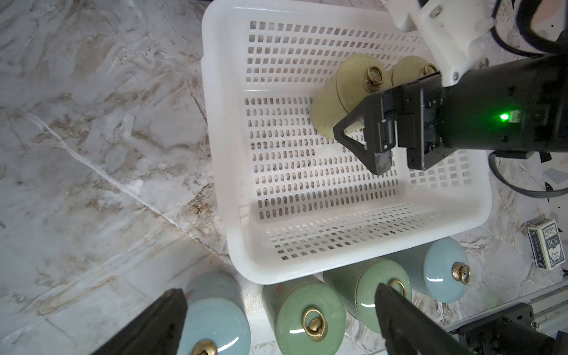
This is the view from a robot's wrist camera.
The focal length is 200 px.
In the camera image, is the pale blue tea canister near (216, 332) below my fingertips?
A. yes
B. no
A
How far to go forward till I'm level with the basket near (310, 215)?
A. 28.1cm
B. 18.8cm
B
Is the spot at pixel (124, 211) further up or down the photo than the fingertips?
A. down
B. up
B
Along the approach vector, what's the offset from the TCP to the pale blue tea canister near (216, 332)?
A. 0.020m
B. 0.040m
B
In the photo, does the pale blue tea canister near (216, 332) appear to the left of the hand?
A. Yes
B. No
A
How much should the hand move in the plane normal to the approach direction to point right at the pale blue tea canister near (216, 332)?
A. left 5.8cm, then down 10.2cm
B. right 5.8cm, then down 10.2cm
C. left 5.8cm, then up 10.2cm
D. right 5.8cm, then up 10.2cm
A
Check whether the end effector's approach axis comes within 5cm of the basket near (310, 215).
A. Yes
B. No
B
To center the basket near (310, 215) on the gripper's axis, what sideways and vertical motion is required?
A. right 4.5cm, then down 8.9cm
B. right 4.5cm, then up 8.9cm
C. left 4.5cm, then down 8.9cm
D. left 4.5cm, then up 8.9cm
A
